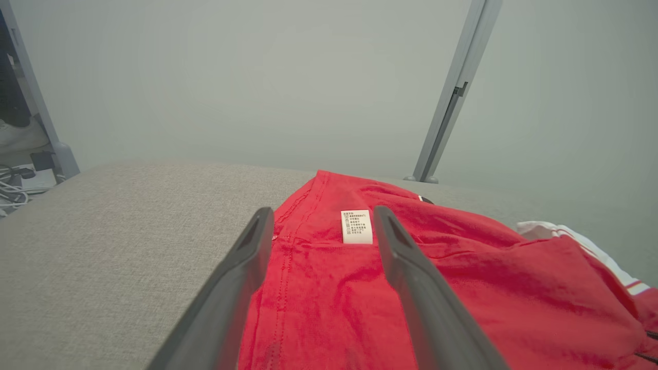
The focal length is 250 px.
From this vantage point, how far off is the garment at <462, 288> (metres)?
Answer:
About 0.211 m.
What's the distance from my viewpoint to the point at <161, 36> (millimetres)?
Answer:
The camera is 517 mm from the point at <161, 36>.
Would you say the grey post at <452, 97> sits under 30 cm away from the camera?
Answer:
No.
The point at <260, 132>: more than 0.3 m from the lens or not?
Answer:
Yes.
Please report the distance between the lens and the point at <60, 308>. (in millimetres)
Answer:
About 164 mm.
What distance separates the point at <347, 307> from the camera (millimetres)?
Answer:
It's roughly 183 mm from the lens.
